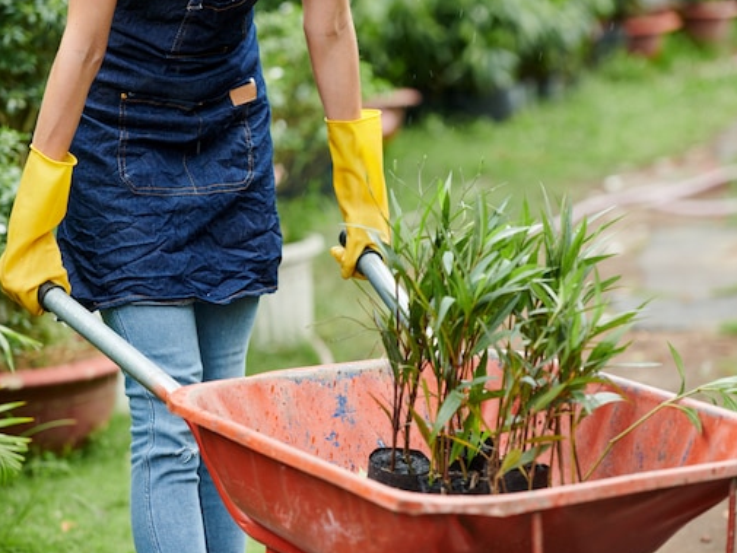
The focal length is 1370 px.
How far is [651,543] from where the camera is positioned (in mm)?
1916

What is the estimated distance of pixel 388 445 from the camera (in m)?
2.33

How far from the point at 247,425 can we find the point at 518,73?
791 cm

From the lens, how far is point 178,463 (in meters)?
2.32

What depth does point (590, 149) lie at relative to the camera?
8.57 metres

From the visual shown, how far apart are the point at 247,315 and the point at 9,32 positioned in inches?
59.6

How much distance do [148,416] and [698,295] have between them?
380cm

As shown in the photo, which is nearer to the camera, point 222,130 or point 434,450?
point 434,450

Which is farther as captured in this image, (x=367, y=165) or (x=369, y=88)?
(x=369, y=88)

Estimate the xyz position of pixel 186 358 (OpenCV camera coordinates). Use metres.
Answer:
(-0.31, 0.14, 2.35)

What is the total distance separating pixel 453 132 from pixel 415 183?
164 cm

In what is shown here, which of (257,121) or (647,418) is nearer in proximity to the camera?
(647,418)

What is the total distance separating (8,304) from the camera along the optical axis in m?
3.78

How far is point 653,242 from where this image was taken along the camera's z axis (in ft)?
21.8

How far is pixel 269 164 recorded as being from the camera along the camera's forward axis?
2511 millimetres

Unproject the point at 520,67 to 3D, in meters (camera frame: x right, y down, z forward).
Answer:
(1.08, -1.48, 9.71)

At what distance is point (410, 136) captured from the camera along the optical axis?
28.7 ft

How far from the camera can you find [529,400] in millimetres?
1872

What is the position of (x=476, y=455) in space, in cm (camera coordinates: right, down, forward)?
(16, 27, 204)

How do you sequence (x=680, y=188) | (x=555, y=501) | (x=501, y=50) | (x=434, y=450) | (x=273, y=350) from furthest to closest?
(x=501, y=50), (x=680, y=188), (x=273, y=350), (x=434, y=450), (x=555, y=501)

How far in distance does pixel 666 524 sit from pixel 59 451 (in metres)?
2.51

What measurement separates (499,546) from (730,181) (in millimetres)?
6265

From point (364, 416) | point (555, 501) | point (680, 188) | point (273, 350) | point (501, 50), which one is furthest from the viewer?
point (501, 50)
